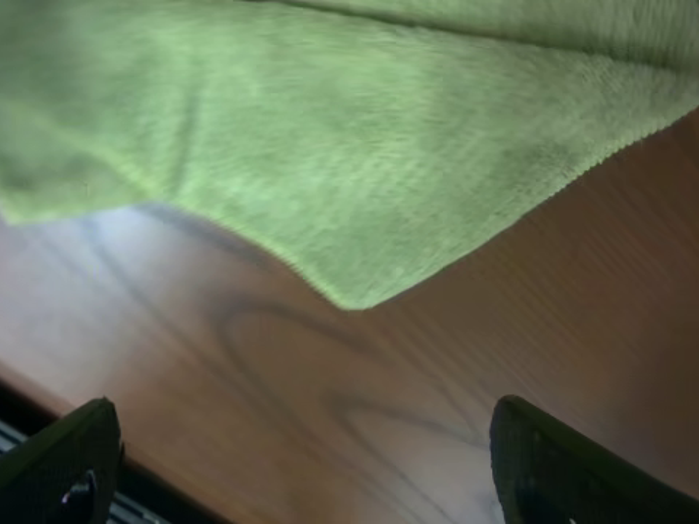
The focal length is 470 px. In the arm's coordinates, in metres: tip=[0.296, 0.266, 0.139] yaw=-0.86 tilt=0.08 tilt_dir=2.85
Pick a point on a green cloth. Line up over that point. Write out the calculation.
Green cloth: at (363, 128)
Spot straight below the gripper: (321, 195)
Offset right in the image ≈ 0.018 m
Offset up in the image ≈ 0.031 m
Image right, in the arm's axes = (cos(yaw), sin(yaw)) = (cos(-0.86), sin(-0.86)) = (0.652, -0.758)
Image up, in the arm's axes = (-sin(yaw), cos(yaw)) = (0.758, 0.652)
Move = offset right × image right + offset up × image up = 0.018 × (0.652, -0.758) + 0.031 × (0.758, 0.652) = (0.035, 0.007) m
New position = tip + move = (0.296, 0.266) + (0.035, 0.007) = (0.331, 0.273) m
Length of the move = √(0.035² + 0.007²) = 0.036 m
Already lined up (within 0.02 m)? 0.036 ≥ 0.02, so no
